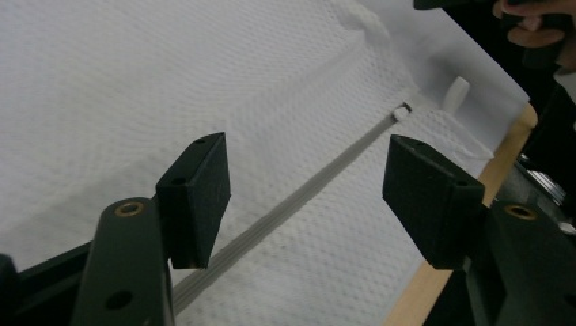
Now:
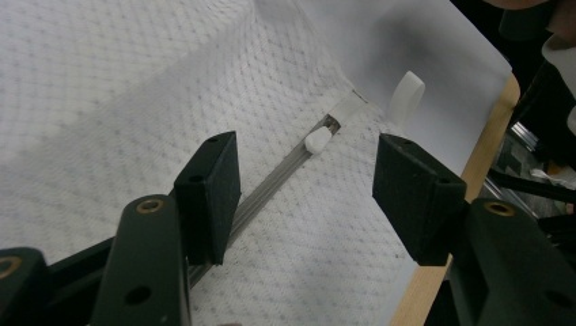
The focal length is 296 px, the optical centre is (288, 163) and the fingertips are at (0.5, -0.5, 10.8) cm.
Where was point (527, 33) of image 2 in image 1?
[543, 63]
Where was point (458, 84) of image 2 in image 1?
[487, 102]
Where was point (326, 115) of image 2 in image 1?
[403, 102]
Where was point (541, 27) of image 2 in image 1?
[552, 60]
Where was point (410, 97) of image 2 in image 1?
[459, 92]
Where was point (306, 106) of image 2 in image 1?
[391, 96]
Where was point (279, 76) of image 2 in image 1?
[374, 76]
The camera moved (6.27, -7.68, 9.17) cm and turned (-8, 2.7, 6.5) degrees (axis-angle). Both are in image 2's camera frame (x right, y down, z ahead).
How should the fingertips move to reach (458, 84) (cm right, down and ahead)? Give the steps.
In image 1: (487, 102)
Lens distortion: small
Corrected for the turn = (487, 102) rotated by (8, -2.7, -6.5) degrees = (465, 38)
Disparity in y = 38 - 84 = -46 px
Pixels from centre = 38 - 163 = -125 px
Depth = (focal length * move down - pixels from centre * move ahead) / disparity = (296 * (-7.68) - (-125) * 9.17) / (-46) = (-2273.28 - (-1146.25)) / (-46) = -1127.03 / (-46) = 24.5 cm
Right of the camera = (x - centre x) * depth / focal length = (458 - 288) * 24.5 / 296 = 14.1 cm
Down from the camera = (y - centre y) * depth / focal length = (84 - 163) * 24.5 / 296 = -6.5 cm
From the fingertips = (right, down, depth) - fingertips = (14.1, -6.5, 24.5) - (0.5, -0.5, 10.8) = (13.6, -6.0, 13.7) cm
Would the fingertips close on that exact spot? no
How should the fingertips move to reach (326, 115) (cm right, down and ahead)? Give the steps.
In image 1: (403, 102)
Lens distortion: small
Corrected for the turn = (403, 102) rotated by (8, -2.7, -6.5) degrees = (382, 46)
Disparity in y = 46 - 115 = -69 px
Pixels from centre = 46 - 163 = -117 px
Depth = (focal length * move down - pixels from centre * move ahead) / disparity = (296 * (-7.68) - (-117) * 9.17) / (-69) = (-2273.28 - (-1072.89)) / (-69) = -1200.39 / (-69) = 17.4 cm
Right of the camera = (x - centre x) * depth / focal length = (326 - 288) * 17.4 / 296 = 2.2 cm
Down from the camera = (y - centre y) * depth / focal length = (115 - 163) * 17.4 / 296 = -2.8 cm
From the fingertips = (right, down, depth) - fingertips = (2.2, -2.8, 17.4) - (0.5, -0.5, 10.8) = (1.7, -2.3, 6.6) cm
Would the fingertips close on that exact spot? no
